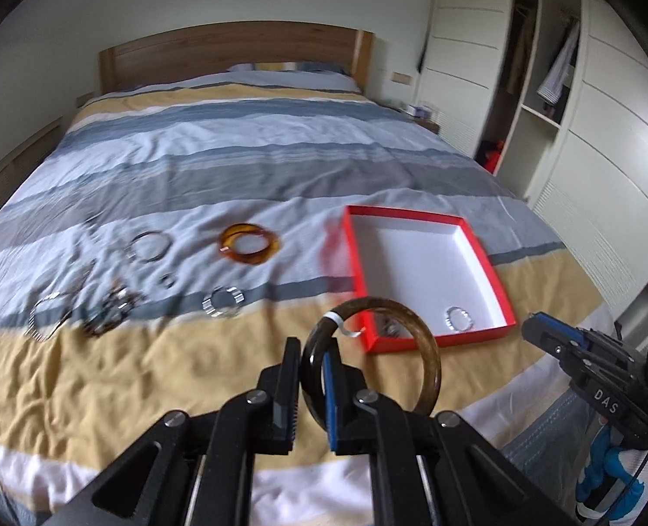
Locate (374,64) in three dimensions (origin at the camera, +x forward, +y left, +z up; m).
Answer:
(1.566, -0.391, 1.478)

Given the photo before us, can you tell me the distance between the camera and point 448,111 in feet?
4.991

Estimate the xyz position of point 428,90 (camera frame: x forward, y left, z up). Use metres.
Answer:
(1.651, -0.819, 1.350)

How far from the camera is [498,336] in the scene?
0.283 meters

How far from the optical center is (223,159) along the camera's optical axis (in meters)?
0.527

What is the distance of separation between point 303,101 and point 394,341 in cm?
115.8

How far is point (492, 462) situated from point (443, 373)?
0.779 feet

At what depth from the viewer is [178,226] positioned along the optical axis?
351 millimetres

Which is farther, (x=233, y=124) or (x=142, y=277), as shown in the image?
(x=233, y=124)

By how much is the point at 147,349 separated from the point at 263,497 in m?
0.181

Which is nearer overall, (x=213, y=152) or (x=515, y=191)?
(x=213, y=152)

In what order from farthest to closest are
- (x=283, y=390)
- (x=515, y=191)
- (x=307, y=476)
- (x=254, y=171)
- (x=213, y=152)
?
1. (x=515, y=191)
2. (x=213, y=152)
3. (x=254, y=171)
4. (x=307, y=476)
5. (x=283, y=390)

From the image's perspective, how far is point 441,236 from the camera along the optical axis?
1.365 feet

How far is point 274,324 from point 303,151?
462 millimetres

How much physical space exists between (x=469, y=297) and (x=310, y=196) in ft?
0.989

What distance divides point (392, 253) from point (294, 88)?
1314 mm

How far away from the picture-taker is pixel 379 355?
0.259 m

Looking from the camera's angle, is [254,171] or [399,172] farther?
[399,172]

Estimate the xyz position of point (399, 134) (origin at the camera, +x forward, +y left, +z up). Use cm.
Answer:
(81.7, -26.0, 44.1)

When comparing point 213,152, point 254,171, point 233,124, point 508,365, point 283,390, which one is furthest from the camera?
point 233,124

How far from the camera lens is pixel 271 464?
16.6cm

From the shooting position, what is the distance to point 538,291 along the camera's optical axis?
0.358 metres

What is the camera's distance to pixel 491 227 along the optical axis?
466mm
